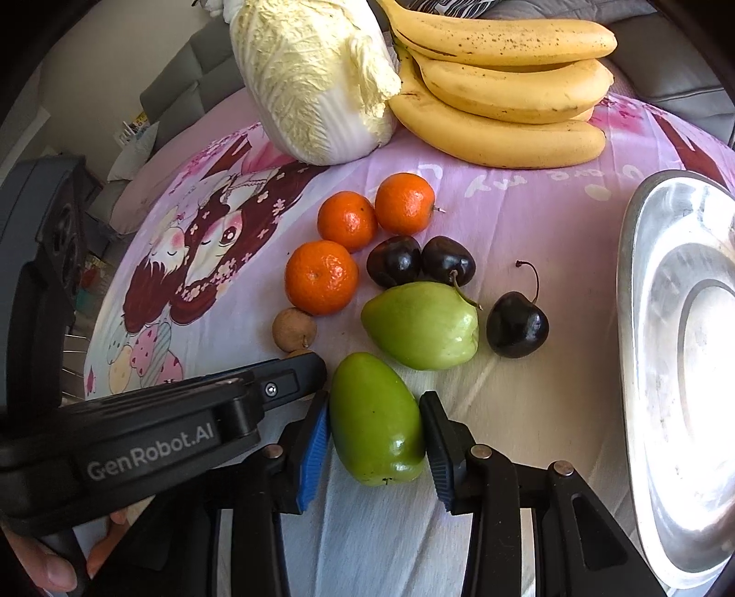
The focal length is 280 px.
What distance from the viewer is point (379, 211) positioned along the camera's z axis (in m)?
0.15

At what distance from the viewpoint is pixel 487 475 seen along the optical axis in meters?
0.07

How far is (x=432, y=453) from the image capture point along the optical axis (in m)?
0.09

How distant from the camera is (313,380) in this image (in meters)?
0.13

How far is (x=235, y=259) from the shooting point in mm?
217

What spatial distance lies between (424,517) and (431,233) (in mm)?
149

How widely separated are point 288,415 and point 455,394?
0.09 metres

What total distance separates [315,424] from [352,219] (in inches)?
4.36

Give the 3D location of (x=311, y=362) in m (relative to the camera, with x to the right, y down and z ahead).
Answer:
(-0.029, 0.018, 0.130)

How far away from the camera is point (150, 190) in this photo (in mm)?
723

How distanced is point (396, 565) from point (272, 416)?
0.341 feet

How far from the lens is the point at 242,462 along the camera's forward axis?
70mm

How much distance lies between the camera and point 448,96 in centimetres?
13.4

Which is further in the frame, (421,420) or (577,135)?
(577,135)

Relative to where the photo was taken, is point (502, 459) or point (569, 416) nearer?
point (502, 459)

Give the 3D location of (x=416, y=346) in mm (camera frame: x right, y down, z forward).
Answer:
(18, 9, 111)

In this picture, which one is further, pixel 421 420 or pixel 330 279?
pixel 330 279

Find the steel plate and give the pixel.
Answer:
(680, 368)

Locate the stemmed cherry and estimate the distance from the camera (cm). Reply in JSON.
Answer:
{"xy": [517, 324], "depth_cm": 10.5}
